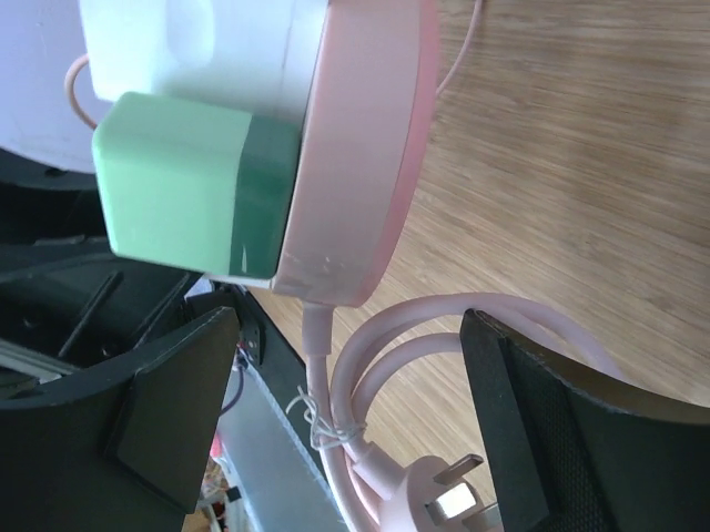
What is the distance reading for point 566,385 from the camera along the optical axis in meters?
0.084

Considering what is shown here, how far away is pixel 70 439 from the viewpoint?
0.068 m

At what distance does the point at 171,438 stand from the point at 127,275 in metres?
0.079

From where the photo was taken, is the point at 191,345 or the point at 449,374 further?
the point at 449,374

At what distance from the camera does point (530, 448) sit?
0.317 ft

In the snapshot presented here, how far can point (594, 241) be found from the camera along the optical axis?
0.183 metres

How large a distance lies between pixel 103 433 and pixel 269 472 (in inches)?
25.98

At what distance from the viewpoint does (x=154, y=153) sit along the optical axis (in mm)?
94

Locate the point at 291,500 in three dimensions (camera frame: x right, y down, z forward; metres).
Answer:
(-0.091, 0.327, 0.599)

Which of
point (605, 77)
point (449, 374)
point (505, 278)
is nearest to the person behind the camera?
point (605, 77)

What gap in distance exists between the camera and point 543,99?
0.189 metres

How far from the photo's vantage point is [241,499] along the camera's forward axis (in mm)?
877

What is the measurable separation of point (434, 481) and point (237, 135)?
126mm

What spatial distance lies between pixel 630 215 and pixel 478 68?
10.2 cm

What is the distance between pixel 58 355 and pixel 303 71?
0.488 ft

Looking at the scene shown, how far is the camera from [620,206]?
0.171 metres

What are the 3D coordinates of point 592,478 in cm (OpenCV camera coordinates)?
(4.1, 3.7, 7.5)

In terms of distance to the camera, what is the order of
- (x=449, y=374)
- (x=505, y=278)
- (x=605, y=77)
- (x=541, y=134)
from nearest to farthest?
1. (x=605, y=77)
2. (x=541, y=134)
3. (x=505, y=278)
4. (x=449, y=374)

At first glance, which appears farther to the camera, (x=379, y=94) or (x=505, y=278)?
(x=505, y=278)

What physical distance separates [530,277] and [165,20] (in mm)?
183

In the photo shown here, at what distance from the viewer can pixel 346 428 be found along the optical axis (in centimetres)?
14.1

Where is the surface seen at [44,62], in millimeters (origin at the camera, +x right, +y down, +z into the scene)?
(-451, -293, 622)

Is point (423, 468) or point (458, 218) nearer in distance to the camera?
point (423, 468)
